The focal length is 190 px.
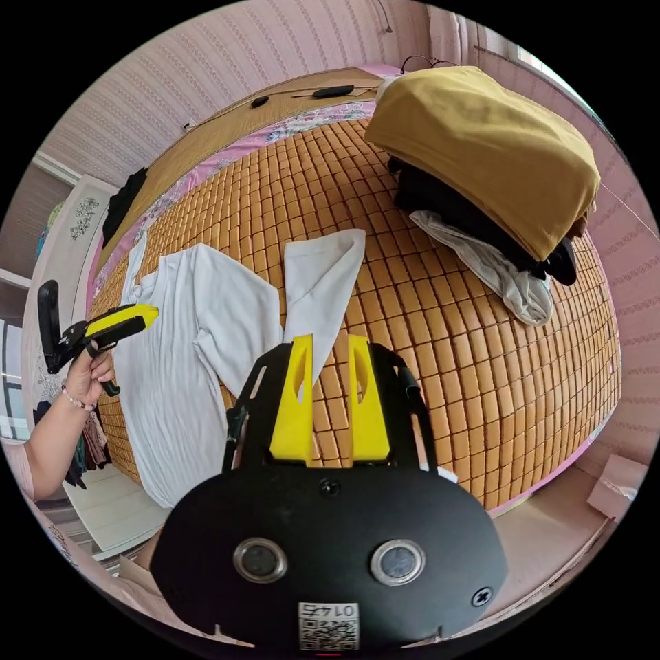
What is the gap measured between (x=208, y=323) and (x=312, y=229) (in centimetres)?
22.1

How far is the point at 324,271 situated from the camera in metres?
0.250

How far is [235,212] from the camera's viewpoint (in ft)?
1.010

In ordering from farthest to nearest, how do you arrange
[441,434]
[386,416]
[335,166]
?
[335,166]
[441,434]
[386,416]

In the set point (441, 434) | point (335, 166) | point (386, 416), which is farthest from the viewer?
point (335, 166)

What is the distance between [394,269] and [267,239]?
20.4 cm

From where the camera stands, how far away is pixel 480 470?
174mm

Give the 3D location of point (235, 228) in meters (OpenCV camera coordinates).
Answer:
(-0.178, -0.200, 0.299)

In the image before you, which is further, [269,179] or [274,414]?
[269,179]

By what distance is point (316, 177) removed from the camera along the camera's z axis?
0.907 feet

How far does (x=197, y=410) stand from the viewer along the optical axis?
10.58 inches

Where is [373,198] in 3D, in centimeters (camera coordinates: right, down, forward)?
(6.4, -21.2, 24.8)

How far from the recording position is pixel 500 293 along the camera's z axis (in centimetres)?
19.2

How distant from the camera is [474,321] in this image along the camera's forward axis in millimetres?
201

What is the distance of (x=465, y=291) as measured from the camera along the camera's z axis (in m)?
0.207

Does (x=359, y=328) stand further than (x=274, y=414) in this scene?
Yes

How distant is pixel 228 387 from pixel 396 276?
279 mm

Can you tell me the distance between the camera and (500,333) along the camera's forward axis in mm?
191

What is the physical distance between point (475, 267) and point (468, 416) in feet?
0.623

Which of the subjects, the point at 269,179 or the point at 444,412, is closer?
the point at 444,412

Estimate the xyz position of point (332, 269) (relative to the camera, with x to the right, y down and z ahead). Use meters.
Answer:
(0.001, -0.087, 0.242)

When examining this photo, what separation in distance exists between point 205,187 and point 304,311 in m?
0.492

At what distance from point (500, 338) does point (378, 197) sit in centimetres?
26.5
